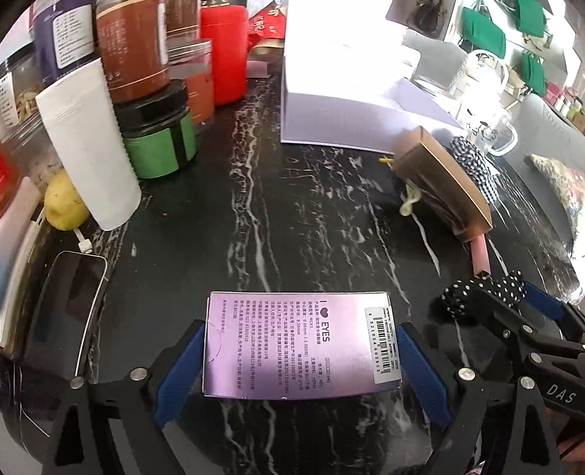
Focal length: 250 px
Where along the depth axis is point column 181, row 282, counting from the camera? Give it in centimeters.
approximately 14.3 centimeters
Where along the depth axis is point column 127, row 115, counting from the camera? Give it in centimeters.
approximately 14.3 centimeters
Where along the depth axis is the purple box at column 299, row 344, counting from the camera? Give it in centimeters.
approximately 9.9 centimeters
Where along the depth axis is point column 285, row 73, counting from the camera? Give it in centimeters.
approximately 25.0 centimeters
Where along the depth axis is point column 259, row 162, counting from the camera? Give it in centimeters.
approximately 22.2 centimeters
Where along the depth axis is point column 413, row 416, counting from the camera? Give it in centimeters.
approximately 10.1 centimeters
